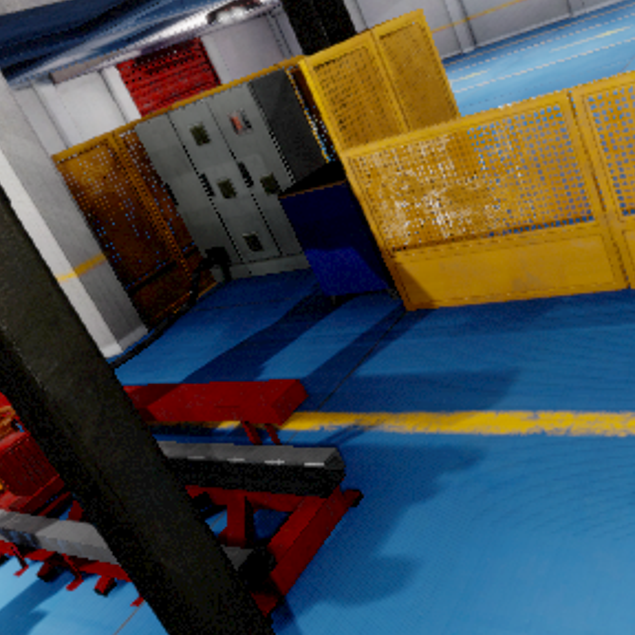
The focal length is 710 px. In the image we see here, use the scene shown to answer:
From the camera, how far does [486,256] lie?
535 centimetres

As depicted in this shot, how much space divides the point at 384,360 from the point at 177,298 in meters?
4.49

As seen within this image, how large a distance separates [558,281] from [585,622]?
2861 millimetres

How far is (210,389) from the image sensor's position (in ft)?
15.9

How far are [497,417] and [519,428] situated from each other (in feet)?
0.69

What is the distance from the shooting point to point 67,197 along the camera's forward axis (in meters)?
8.26

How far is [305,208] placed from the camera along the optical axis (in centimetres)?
638

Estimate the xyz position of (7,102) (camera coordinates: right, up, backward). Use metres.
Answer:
(-3.14, 2.29, -7.85)

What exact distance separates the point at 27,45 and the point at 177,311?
6.17 m

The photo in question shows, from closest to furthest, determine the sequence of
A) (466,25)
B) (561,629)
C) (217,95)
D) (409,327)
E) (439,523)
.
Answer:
(561,629) < (439,523) < (409,327) < (217,95) < (466,25)

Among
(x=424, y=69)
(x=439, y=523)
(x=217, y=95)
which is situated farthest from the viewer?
(x=217, y=95)

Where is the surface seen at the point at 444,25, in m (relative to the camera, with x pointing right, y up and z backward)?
(4.50, 10.29, -23.49)

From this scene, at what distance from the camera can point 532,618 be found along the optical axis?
288 cm

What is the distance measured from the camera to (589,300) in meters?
4.84

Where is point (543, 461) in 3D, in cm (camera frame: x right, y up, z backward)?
(120, -75, -364)

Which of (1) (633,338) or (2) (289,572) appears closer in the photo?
(2) (289,572)

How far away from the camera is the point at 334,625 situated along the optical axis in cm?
340

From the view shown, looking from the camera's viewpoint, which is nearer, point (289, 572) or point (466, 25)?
point (289, 572)

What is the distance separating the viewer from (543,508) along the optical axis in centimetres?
336

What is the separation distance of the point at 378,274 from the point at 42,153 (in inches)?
162

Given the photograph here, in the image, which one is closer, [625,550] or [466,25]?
[625,550]

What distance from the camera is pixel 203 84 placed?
82.8ft

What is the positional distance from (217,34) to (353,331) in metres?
22.4
